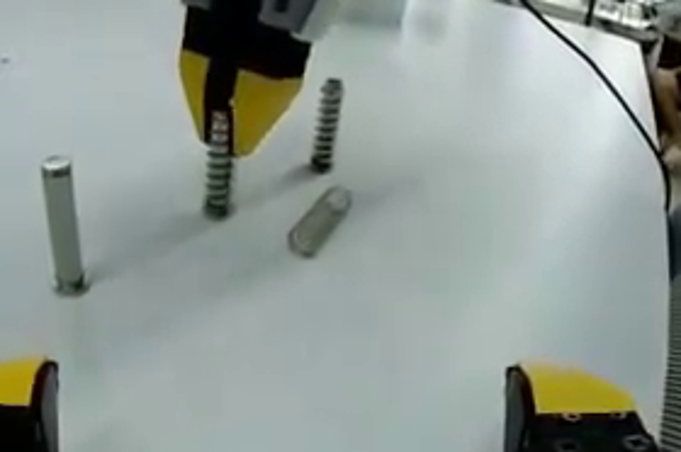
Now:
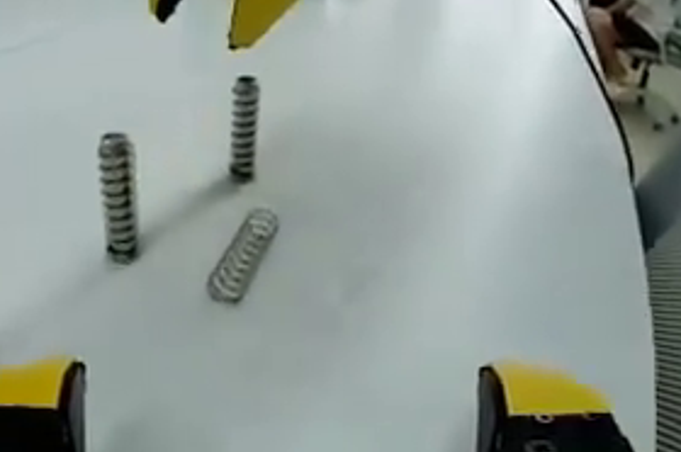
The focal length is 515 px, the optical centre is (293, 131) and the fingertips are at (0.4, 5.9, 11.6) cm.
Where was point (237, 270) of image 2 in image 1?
[312, 233]
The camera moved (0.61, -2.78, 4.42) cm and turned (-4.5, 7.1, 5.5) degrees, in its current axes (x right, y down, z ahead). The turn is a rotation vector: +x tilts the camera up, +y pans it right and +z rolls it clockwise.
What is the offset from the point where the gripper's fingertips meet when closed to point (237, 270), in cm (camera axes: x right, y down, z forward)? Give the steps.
Same point in image 1: (312, 233)
Lens distortion: small
Without the rotation = (312, 233) rotated by (4.5, -7.1, -5.5) degrees = (256, 192)
Parallax in y = 192 - 270 = -78 px
Pixels from centre = 192 - 131 = 61 px
Depth = (focal length * move down - pixels from centre * move ahead) / parallax = (515 * (-2.78) - 61 * 4.42) / (-78) = (-1431.7 - 269.62) / (-78) = -1701.32 / (-78) = 21.8 cm
Right of the camera ~ -2.5 cm
Down from the camera ~ 6.1 cm
From the fingertips = (right, down, depth) - fingertips = (-2.5, 6.1, 21.8) - (0.4, 5.9, 11.6) = (-2.9, 0.2, 10.2) cm
Between the fingers? no
